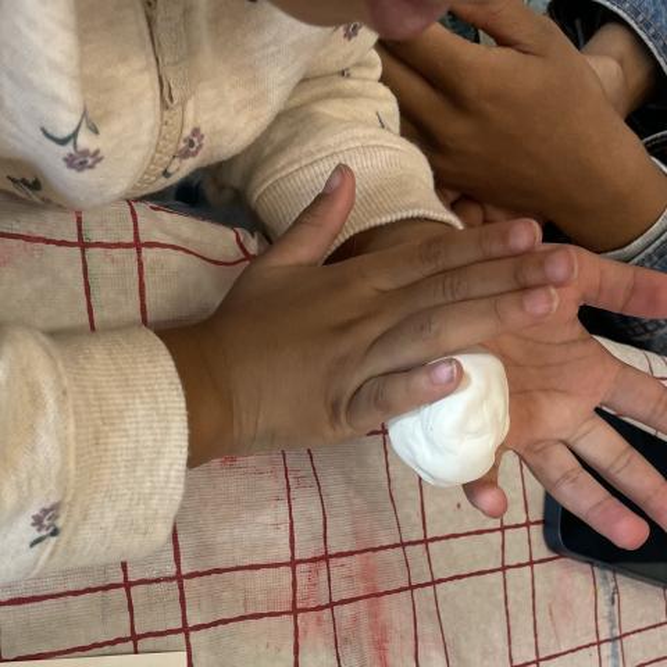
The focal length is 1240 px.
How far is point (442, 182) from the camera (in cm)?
61.5
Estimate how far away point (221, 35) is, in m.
0.443
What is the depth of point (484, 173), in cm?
59.8
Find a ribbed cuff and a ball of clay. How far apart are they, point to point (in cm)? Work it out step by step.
Ribbed cuff: at (121, 448), depth: about 39.0 cm
Ball of clay: at (457, 425), depth: about 42.5 cm
Difference across the image: about 10.9 cm
Depth difference = 42.5 - 39.0 = 3.5 cm
Straight-line distance = sqrt(difference across the image^2 + depth difference^2) = sqrt(10.9^2 + 3.5^2) = 11.4 cm
